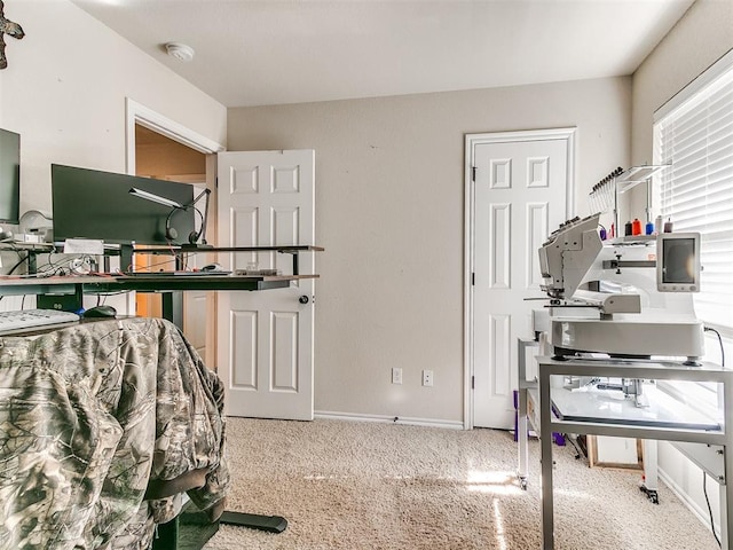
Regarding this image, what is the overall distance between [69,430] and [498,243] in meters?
2.65

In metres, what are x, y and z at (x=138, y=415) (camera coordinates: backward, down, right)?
(-0.87, 0.31, -0.50)

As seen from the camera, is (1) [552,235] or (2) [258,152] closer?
(1) [552,235]

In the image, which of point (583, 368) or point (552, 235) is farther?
point (552, 235)

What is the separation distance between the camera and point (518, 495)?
78.9 inches

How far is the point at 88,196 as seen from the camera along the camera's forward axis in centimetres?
185

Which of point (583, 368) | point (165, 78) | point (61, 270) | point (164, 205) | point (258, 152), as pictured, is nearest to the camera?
point (583, 368)

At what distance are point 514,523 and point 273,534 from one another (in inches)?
42.2

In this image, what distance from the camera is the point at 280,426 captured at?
2914mm

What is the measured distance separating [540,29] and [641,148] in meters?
1.04

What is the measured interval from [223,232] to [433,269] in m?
1.67

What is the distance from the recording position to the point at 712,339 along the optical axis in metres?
1.82

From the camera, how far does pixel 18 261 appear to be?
1.75 meters

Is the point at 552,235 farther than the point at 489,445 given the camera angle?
No

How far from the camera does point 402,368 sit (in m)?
3.00

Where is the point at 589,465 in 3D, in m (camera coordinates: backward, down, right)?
(-2.29, 1.10, 1.29)

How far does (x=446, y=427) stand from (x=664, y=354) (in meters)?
1.85

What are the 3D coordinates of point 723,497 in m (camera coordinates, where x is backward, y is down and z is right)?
(-1.23, 0.69, 1.11)

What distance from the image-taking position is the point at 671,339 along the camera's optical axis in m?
1.29

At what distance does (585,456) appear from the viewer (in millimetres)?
2379

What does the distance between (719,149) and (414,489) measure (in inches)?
84.9

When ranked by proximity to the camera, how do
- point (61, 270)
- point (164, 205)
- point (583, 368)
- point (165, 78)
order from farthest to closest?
1. point (165, 78)
2. point (164, 205)
3. point (61, 270)
4. point (583, 368)

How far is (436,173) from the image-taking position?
2.94 metres
